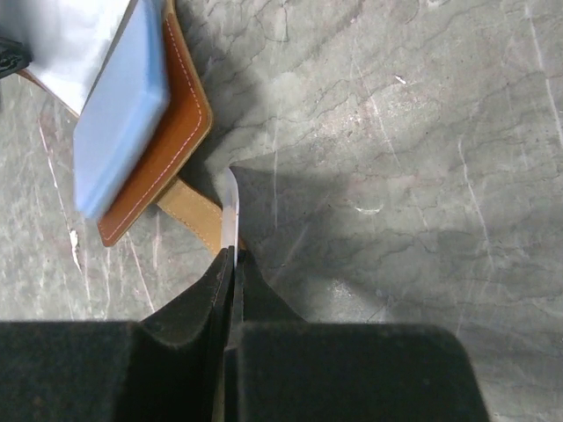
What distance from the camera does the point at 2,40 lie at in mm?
184

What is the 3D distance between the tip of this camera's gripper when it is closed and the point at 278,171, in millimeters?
37

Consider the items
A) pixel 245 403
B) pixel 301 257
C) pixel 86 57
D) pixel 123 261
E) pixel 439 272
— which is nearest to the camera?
pixel 245 403

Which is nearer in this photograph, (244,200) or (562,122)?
(562,122)

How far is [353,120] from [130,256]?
0.162m

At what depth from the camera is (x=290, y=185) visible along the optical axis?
0.492 ft

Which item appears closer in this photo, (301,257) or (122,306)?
(301,257)

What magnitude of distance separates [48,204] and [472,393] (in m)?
0.316

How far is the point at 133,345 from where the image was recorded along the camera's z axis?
0.033 metres

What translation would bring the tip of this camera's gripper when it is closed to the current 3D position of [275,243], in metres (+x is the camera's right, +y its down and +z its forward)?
(0.015, -0.004, 0.012)

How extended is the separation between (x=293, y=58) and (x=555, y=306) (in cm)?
11.1

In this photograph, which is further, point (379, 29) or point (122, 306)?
point (122, 306)

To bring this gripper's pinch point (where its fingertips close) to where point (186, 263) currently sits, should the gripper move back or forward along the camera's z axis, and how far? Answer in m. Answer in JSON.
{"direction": "forward", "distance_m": 0.050}

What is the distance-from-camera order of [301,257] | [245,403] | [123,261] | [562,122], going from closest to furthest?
[245,403], [562,122], [301,257], [123,261]

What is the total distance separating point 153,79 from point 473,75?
103 millimetres

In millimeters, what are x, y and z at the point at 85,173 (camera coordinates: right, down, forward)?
(-96, -18, 180)

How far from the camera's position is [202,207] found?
6.86 inches

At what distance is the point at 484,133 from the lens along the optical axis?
110mm

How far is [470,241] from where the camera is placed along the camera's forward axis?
11.8 centimetres

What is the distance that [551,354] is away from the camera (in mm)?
113

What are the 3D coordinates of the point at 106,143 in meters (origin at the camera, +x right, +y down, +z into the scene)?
(-0.075, -0.029, 0.158)

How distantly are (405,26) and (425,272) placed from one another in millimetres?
76

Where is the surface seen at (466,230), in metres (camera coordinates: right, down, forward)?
(0.055, 0.006, 0.118)

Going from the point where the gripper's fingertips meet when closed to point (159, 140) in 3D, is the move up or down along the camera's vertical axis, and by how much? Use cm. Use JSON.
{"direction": "up", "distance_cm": 4.7}

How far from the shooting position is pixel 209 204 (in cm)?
17.3

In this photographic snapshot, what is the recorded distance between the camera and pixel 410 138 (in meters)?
0.121

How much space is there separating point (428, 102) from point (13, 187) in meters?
0.341
